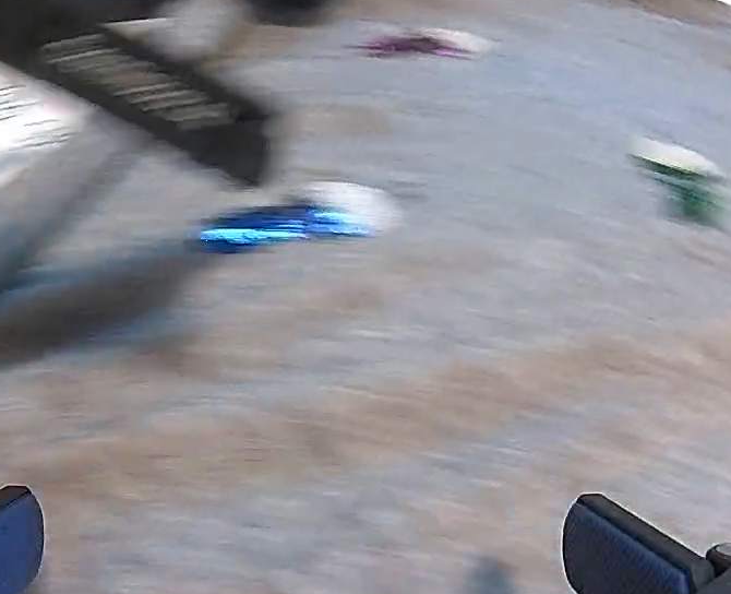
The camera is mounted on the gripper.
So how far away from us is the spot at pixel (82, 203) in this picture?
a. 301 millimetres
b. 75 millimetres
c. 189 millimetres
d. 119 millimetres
a.
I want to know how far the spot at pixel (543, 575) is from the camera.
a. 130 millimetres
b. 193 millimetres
b.
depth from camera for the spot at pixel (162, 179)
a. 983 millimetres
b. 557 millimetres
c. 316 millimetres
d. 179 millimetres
c.
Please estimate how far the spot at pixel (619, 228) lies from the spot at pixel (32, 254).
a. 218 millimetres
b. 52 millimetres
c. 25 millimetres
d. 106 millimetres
a.
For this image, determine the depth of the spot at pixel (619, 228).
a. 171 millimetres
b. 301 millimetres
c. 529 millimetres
b.
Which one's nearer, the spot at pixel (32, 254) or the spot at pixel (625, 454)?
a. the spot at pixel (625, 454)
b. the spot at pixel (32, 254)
a.
